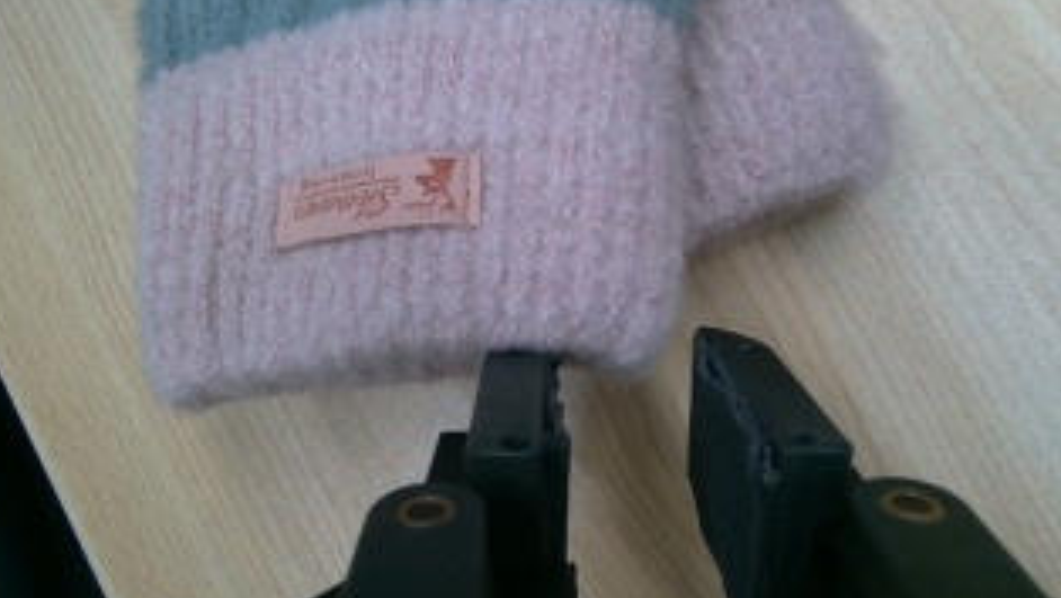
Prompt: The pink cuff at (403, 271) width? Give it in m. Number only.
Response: 0.056

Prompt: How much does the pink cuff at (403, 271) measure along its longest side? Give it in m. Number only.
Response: 0.081

